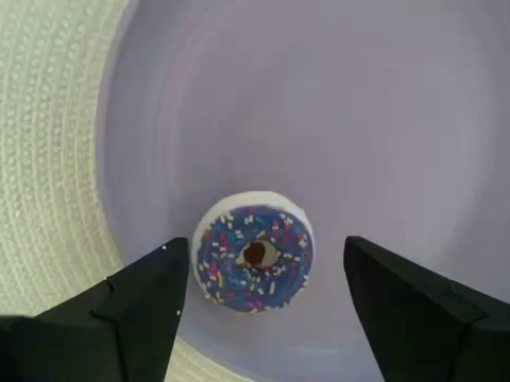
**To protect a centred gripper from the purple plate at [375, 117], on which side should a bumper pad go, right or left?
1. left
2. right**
2. right

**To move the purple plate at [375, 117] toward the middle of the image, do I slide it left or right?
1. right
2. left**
2. left

